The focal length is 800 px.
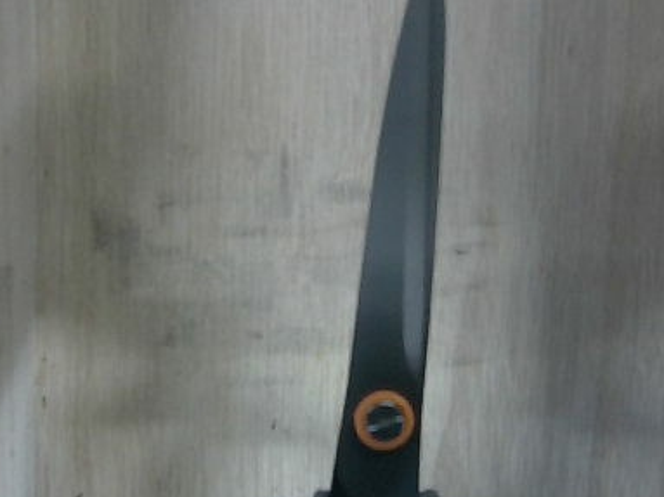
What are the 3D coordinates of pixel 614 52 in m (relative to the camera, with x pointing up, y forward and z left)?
(0.055, 0.229, -0.080)

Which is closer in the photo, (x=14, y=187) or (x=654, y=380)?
(x=14, y=187)

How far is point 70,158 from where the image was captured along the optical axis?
211 mm

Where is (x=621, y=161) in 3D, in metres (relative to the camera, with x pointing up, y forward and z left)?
(0.025, 0.231, -0.082)

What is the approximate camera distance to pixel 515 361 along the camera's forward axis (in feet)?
0.755

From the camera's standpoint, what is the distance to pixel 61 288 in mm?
212

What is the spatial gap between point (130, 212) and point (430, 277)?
0.102 metres

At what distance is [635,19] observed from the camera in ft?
0.751

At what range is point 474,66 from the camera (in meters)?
0.224

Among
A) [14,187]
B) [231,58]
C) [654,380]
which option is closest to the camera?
[14,187]

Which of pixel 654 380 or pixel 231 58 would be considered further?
pixel 654 380

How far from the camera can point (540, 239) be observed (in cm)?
22.9

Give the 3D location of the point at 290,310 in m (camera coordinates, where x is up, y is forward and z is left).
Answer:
(-0.017, 0.221, 0.012)

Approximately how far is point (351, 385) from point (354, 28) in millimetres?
114

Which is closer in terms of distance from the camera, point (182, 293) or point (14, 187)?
point (14, 187)

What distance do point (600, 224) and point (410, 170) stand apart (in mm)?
110

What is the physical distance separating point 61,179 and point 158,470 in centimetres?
8.3

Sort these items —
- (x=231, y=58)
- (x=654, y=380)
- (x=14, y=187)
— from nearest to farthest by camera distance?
(x=14, y=187)
(x=231, y=58)
(x=654, y=380)

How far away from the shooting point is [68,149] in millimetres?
211

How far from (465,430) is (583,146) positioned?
8.7 centimetres

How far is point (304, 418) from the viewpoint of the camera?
22.3 centimetres

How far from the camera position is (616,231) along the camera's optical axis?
0.232 meters

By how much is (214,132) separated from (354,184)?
0.041 meters
